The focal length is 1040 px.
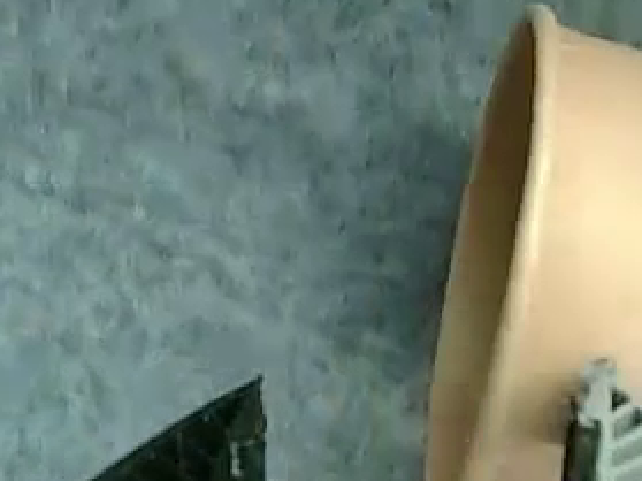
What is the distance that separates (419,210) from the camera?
0.609ft

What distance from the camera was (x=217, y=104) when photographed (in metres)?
0.191

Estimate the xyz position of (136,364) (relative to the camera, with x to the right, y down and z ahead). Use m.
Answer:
(-0.034, 0.023, 0.193)

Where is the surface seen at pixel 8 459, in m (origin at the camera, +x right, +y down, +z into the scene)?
(-0.059, 0.041, 0.196)

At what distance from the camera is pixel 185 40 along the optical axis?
7.53 inches

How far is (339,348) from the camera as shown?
188 mm

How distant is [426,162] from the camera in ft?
0.609

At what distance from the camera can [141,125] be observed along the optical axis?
192 mm

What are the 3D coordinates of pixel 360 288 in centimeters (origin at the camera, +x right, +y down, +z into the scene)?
(0.7, 0.9, 18.7)

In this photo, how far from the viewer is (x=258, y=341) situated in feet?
0.622

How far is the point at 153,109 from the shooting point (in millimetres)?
192

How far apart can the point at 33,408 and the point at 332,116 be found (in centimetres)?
7.8

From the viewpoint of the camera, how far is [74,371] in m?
0.194
